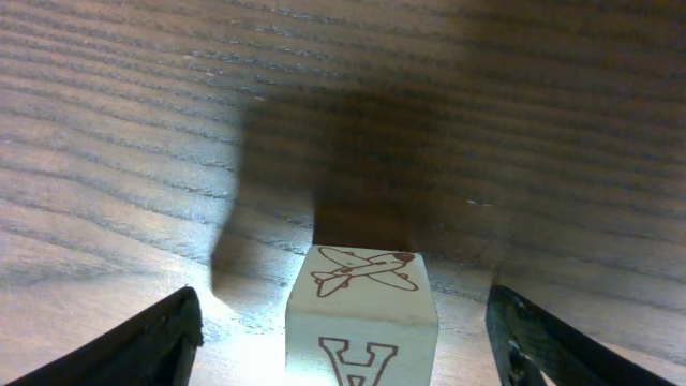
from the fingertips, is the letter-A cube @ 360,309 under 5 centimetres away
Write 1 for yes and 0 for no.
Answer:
1
